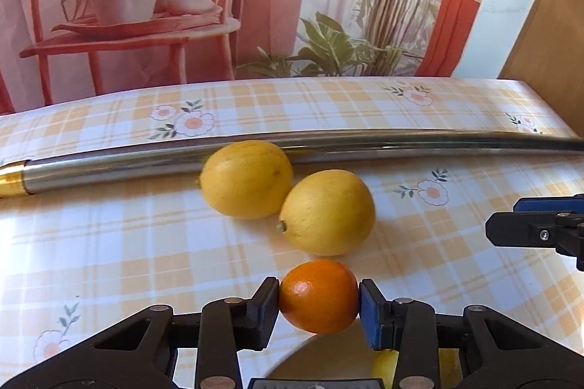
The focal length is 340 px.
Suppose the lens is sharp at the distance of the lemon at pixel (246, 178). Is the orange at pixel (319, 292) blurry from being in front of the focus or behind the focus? in front of the focus
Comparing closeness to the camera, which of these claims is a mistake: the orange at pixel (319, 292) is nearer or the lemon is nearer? the lemon is nearer
